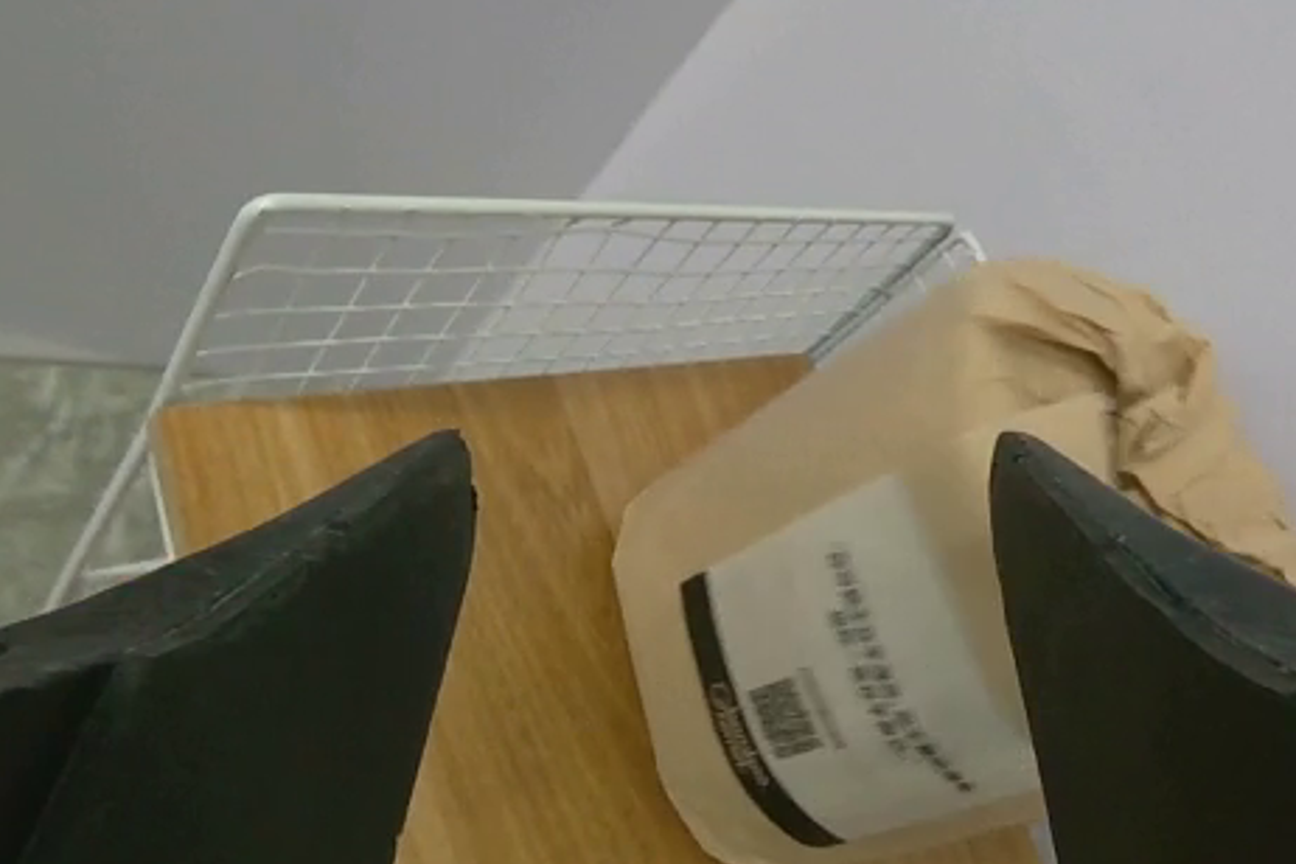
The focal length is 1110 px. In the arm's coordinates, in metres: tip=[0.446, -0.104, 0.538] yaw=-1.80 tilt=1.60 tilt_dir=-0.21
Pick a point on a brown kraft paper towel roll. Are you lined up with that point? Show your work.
Brown kraft paper towel roll: pixel (890, 610)
Going straight down, the gripper lands at: (432, 726)
Gap right in the picture ≈ 0.050 m
Gap up in the picture ≈ 0.003 m
Picture right, in the arm's axes = (cos(yaw), sin(yaw)) = (cos(-1.80), sin(-1.80)) = (-0.227, -0.974)
Picture up, in the arm's axes = (-sin(yaw), cos(yaw)) = (0.974, -0.227)
Move = gap right · picture right + gap up · picture up = 0.050 · (-0.227, -0.974) + 0.003 · (0.974, -0.227) = (-0.008, -0.049) m
Target = tip + move = (0.446, -0.104) + (-0.008, -0.049) = (0.438, -0.153) m
Length of the move = √((-0.008)² + (-0.049)²) = 0.050 m
Lined up (within 0.02 m)? 0.050 ≥ 0.02, so no
